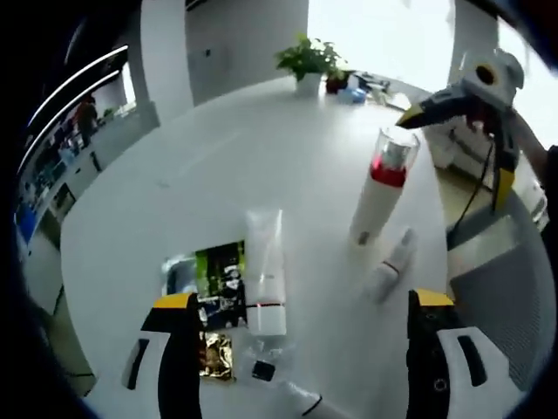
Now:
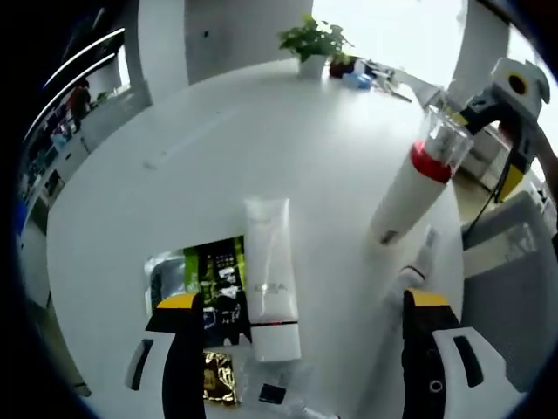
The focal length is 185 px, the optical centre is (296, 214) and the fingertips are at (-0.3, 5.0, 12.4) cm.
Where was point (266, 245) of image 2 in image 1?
[261, 246]
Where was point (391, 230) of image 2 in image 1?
[365, 231]
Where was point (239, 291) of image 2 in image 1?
[240, 283]
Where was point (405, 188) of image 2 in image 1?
[367, 195]
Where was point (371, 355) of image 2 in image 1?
[351, 340]
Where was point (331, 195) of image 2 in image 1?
[320, 205]
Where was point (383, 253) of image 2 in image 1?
[360, 252]
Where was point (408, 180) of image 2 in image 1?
[368, 188]
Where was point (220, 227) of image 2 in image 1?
[223, 233]
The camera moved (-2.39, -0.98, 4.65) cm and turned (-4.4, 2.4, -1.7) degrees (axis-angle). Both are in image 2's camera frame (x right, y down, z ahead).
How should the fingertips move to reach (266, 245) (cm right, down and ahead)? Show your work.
Match in image 1: (261, 246)
Lens distortion: small
With the camera's turn undone = (261, 246) rotated by (4.4, -2.4, 1.7) degrees = (253, 231)
Shift in y = 231 - 245 = -14 px
Pixels from centre = 231 - 214 = 17 px
Depth = (focal length * move down - pixels from centre * move ahead) / shift = (185 * (-0.98) - 17 * 4.65) / (-14) = (-181.3 - 79.05) / (-14) = -260.35 / (-14) = 18.6 cm
Right of the camera = (x - centre x) * depth / focal length = (266 - 296) * 18.6 / 185 = -3.0 cm
Down from the camera = (y - centre y) * depth / focal length = (245 - 214) * 18.6 / 185 = 3.1 cm
Offset = (right, down, depth) - fingertips = (-3.0, 3.1, 18.6) - (-0.3, 5.0, 12.4) = (-2.7, -1.9, 6.2) cm
If I closed now, would that point be between the fingertips? no
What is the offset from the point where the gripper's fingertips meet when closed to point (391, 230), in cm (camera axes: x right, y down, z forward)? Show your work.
Match in image 1: (365, 231)
Lens distortion: too large to triangulate
Depth ~ 17.3 cm
Right of the camera ~ 9.9 cm
Down from the camera ~ 1.6 cm
Offset = (right, down, depth) - fingertips = (9.9, 1.6, 17.3) - (-0.3, 5.0, 12.4) = (10.2, -3.4, 4.9) cm
If I closed now, would that point be between the fingertips? no
